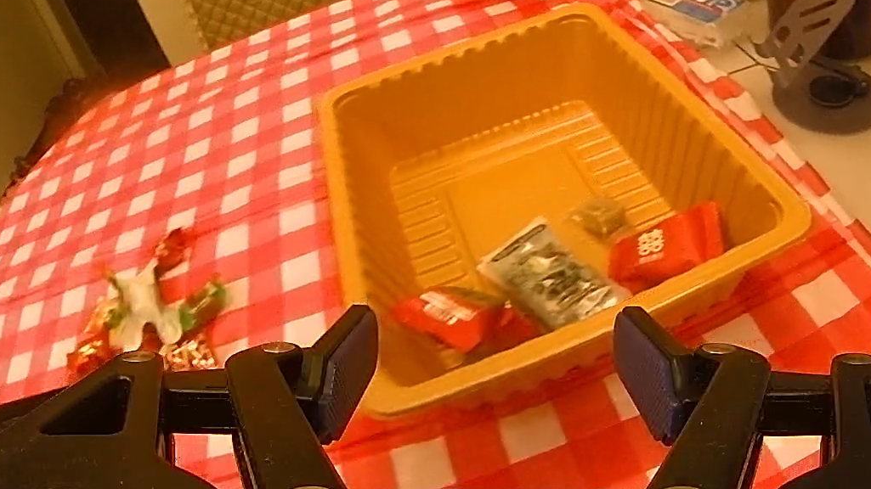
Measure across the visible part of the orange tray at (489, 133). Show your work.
Physical span ~ 21.4 cm
Edge pixels: (340, 269), (731, 130)
Apparent span = sqrt((731 - 340)**2 + (269 - 130)**2) = 415 px
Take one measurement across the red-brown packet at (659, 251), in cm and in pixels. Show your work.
Physical span ~ 6.5 cm
Edge pixels: (609, 276), (720, 223)
Apparent span = sqrt((720 - 609)**2 + (276 - 223)**2) = 123 px
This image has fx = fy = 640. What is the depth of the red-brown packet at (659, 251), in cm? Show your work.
Depth = focal length * physical span / apparent span = 640 * 6.5 / 123 = 33.8 cm
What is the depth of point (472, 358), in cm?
32.3
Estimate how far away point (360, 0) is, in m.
0.75
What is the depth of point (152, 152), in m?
0.59
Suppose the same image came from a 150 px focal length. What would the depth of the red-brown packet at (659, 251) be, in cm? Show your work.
Depth = focal length * physical span / apparent span = 150 * 6.5 / 123 = 7.9 cm
